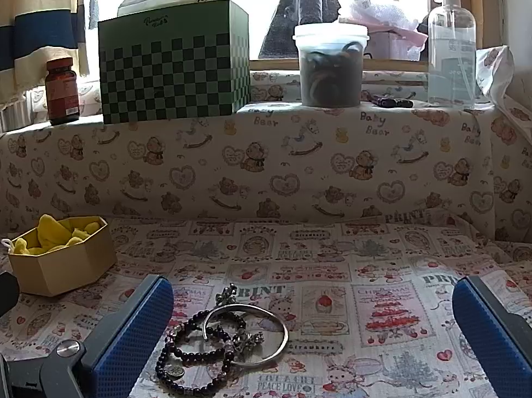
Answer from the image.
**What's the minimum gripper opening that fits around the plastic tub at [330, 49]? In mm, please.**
Approximately 78 millimetres

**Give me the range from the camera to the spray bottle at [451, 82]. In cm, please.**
Approximately 42.3 centimetres

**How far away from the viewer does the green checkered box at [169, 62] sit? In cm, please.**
Approximately 33.6 centimetres

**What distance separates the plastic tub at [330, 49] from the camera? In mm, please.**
Approximately 380 millimetres

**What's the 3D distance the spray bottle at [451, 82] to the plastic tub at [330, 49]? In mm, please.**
Approximately 178 millimetres

